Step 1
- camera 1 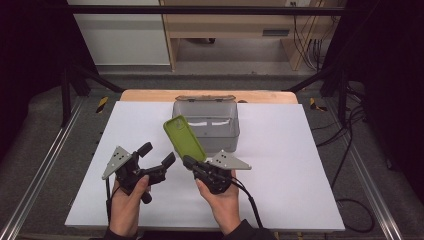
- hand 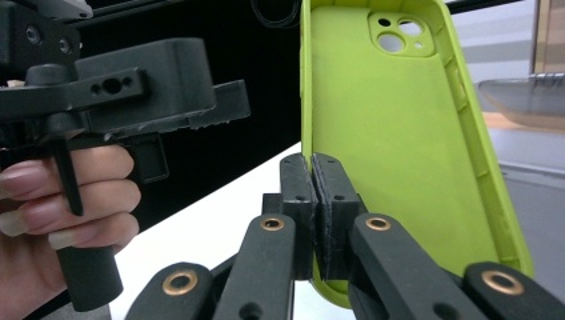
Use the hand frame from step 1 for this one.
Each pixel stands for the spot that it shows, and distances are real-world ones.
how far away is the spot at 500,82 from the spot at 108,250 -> About 14.4 inches, straight-line.
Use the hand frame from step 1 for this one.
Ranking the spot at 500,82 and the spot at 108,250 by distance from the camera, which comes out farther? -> The spot at 500,82.
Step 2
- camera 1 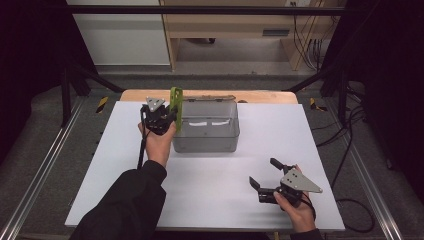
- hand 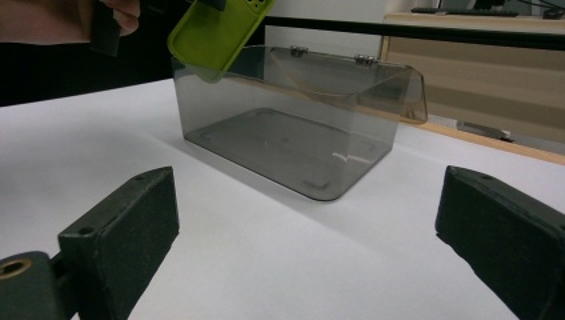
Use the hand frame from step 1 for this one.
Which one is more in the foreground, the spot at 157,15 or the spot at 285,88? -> I'd say the spot at 157,15.
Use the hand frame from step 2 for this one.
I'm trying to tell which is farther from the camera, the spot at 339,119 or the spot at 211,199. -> It would be the spot at 211,199.
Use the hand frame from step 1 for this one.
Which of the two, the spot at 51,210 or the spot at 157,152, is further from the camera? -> Probably the spot at 157,152.
